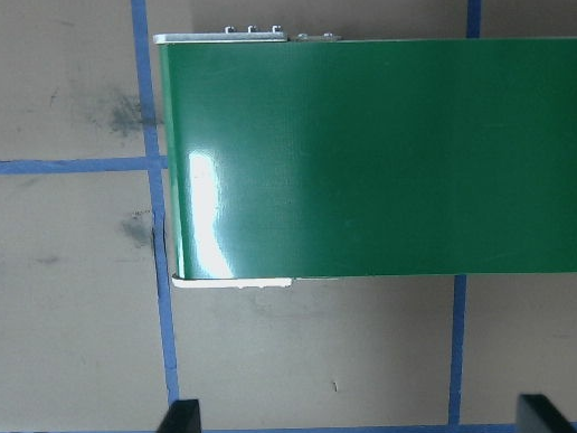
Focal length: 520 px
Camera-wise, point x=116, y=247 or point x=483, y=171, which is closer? Pretty sure it's point x=483, y=171.
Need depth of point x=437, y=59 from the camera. Roughly 12.5 inches from the viewpoint.
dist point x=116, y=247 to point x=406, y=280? Straight line: 9.2 inches.
